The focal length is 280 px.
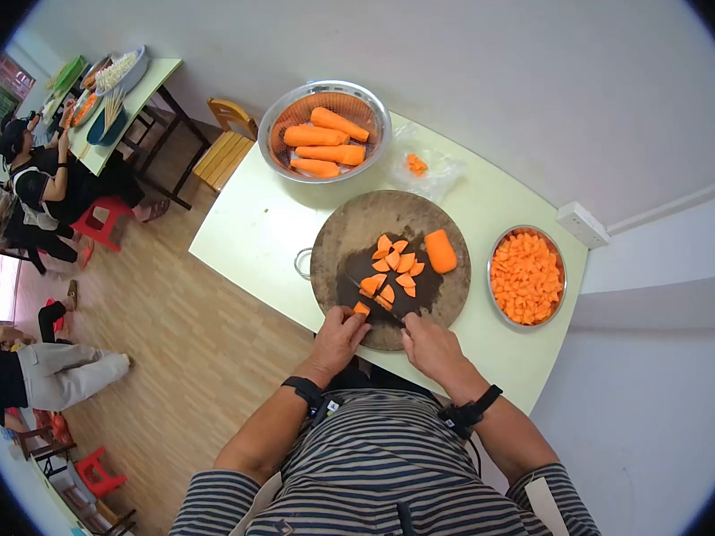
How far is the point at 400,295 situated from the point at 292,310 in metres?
0.221

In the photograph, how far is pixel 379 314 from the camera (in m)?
0.537

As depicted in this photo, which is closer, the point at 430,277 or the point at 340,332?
the point at 340,332

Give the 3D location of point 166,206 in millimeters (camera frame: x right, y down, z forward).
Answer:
(-1091, -347, 1264)

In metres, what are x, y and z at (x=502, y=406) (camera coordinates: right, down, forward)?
(0.213, 0.206, 0.330)

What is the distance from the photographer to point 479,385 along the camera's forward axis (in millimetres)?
366

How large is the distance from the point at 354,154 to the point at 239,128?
39.22 inches

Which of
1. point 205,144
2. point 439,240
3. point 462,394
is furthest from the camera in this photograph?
point 205,144

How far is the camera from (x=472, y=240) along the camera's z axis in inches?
23.21

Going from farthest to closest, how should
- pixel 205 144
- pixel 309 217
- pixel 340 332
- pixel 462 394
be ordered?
pixel 205 144
pixel 309 217
pixel 340 332
pixel 462 394

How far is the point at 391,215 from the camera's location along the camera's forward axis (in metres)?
0.567

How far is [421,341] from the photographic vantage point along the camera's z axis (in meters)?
0.406

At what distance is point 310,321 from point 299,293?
62 mm

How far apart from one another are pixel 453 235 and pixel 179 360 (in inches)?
56.30

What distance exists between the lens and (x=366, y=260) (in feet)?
1.813

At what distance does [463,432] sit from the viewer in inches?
14.28

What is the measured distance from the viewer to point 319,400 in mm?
414

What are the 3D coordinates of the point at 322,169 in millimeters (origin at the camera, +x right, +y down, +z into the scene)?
(-77, -217, 578)

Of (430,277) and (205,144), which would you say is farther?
(205,144)

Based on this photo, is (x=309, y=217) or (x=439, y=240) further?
(x=309, y=217)

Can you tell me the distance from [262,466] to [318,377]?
0.186 metres

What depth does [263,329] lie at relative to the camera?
1.199m

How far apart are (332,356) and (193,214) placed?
4.121 feet
